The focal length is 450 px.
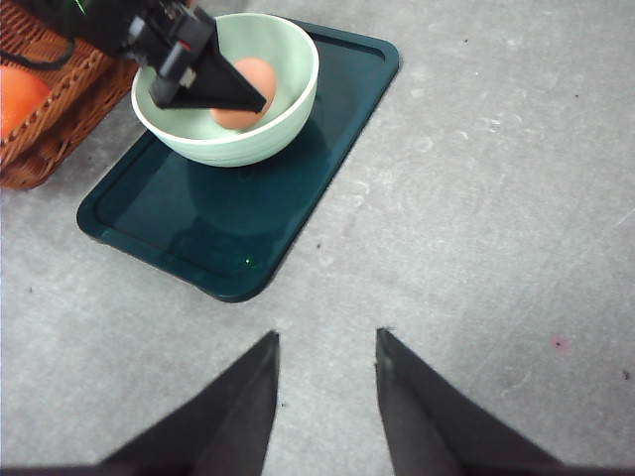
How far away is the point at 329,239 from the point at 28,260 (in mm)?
221

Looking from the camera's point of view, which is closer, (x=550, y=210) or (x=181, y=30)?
(x=181, y=30)

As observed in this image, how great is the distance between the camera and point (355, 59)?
1.307 ft

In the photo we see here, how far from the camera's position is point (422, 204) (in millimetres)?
319

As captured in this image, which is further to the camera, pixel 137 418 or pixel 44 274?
pixel 44 274

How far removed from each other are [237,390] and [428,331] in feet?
0.663

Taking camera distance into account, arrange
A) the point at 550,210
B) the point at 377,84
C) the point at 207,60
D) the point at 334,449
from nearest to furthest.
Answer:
the point at 334,449 → the point at 207,60 → the point at 550,210 → the point at 377,84

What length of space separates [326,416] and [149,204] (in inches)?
7.96

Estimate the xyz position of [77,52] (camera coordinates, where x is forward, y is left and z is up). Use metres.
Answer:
(0.439, 0.242, 0.180)

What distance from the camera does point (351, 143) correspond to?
35.0cm

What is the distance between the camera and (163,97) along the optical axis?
278 millimetres

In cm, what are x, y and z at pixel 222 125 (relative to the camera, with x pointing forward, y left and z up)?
(35.2, 8.1, 8.7)

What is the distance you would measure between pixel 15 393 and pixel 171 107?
204mm

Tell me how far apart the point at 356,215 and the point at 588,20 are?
11.27 inches

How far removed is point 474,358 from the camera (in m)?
0.263

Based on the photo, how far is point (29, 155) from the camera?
332 mm

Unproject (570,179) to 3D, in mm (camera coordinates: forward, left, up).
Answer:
(317, -171, 40)

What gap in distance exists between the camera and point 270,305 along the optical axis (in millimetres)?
292

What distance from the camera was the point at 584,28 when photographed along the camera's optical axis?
39.4 cm

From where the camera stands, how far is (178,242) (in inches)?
12.57

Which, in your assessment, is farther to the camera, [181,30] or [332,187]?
[332,187]

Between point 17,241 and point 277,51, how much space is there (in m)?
0.245

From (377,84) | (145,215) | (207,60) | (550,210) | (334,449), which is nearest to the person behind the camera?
(334,449)
